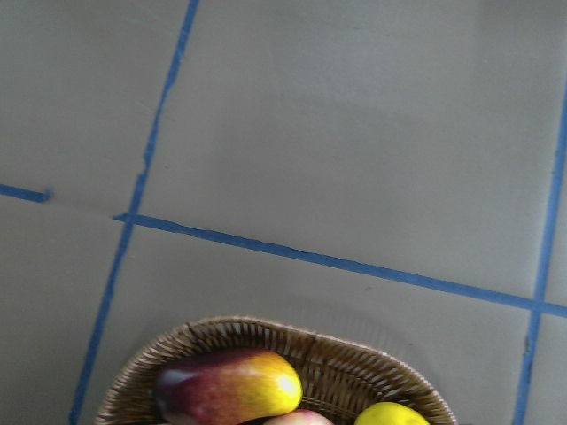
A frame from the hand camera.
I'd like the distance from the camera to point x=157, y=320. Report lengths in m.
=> It's 0.394 metres away.
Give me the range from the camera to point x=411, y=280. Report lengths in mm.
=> 393 millimetres or so.
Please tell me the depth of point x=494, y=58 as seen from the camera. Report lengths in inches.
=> I'd estimate 16.5 inches.
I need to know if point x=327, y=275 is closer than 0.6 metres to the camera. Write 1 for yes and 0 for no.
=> 1
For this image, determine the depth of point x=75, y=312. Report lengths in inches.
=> Maybe 15.7 inches.
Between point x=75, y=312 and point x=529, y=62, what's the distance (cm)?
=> Somewhere around 51.9 centimetres.
